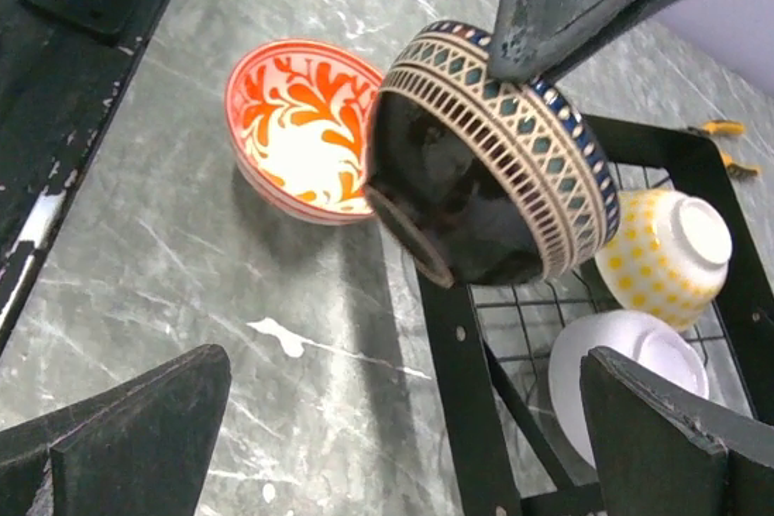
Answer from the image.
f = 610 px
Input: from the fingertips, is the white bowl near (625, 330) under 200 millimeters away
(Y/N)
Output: N.
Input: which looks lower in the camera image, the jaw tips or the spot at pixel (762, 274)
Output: The jaw tips.
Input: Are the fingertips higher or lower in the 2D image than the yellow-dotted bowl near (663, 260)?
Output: Lower.
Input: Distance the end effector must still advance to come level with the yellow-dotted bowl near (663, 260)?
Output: Roughly 211 millimeters.
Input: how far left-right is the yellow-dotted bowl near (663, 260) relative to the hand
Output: 172 millimeters right.
